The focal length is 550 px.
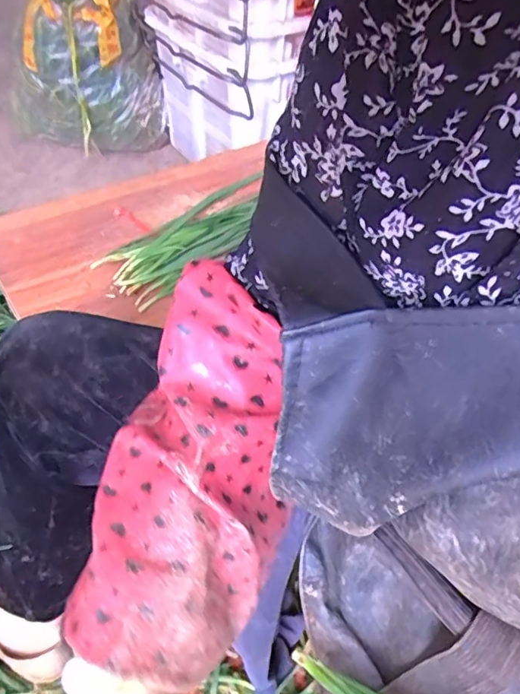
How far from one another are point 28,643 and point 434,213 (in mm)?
629

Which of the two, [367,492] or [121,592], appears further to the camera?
[121,592]

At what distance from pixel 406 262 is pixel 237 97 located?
96.4 centimetres

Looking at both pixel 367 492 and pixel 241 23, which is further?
pixel 241 23

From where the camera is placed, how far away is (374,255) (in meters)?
0.234

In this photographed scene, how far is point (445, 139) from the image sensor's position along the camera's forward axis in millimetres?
205

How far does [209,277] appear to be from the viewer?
322 millimetres

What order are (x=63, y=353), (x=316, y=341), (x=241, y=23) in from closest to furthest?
1. (x=316, y=341)
2. (x=63, y=353)
3. (x=241, y=23)

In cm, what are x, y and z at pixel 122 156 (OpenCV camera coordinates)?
(-34.2, -47.3, 134.0)

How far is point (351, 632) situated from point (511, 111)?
0.311 meters

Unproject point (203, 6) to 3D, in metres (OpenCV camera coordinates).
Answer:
(-0.104, -0.619, 0.983)

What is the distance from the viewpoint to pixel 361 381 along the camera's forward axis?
240mm

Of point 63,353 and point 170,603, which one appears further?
point 63,353

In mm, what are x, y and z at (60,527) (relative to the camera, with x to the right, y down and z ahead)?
(-180, 162, 487)

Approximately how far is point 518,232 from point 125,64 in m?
1.215

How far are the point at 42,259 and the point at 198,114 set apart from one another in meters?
0.651

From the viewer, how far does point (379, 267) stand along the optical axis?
237 mm

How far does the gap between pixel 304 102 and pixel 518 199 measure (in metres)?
0.113

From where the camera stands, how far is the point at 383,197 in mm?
228

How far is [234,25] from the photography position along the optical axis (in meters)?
0.962

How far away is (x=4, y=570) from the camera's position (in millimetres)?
541

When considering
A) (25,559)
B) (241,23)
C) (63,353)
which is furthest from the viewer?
(241,23)

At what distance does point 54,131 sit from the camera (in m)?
1.286
